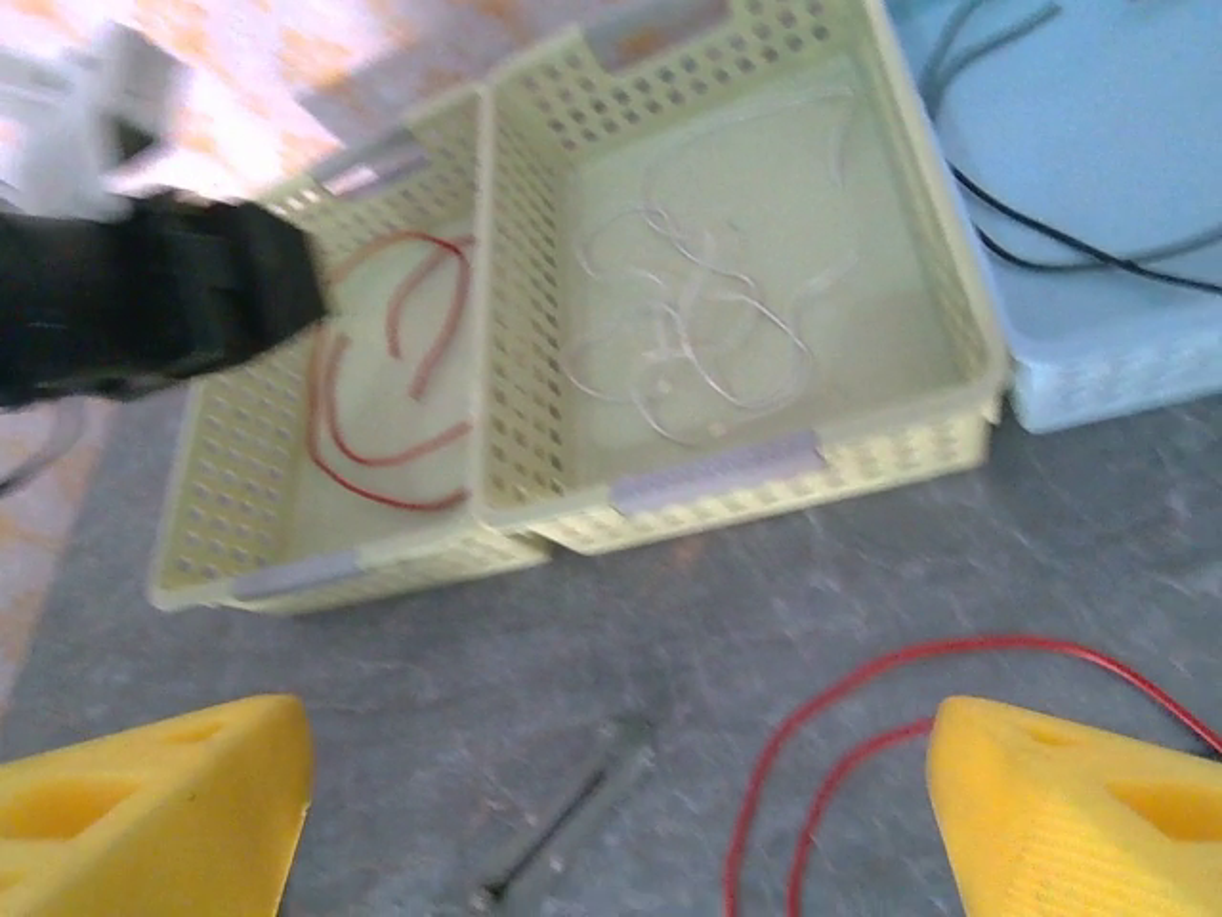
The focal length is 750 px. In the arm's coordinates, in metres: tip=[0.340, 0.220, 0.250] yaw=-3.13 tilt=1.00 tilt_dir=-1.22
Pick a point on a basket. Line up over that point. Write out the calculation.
Basket: at (579, 109)
Spot straight below the gripper: (906, 795)
Error right in the image ≈ -0.119 m
Error up in the image ≈ 0.380 m
Image right, in the arm's axes = (cos(yaw), sin(yaw)) = (cos(-3.13), sin(-3.13)) = (-1.000, -0.012)
Image up, in the arm's axes = (-sin(yaw), cos(yaw)) = (0.012, -1.000)
Move = error right × image right + error up × image up = -0.119 × (-1.000, -0.012) + 0.380 × (0.012, -1.000) = (0.124, -0.379) m
New position = tip + move = (0.340, 0.220) + (0.124, -0.379) = (0.464, -0.159) m
Distance to move = √(0.124² + (-0.379)²) = 0.399 m
Already lined up (within 0.02 m)? 0.399 ≥ 0.02, so no
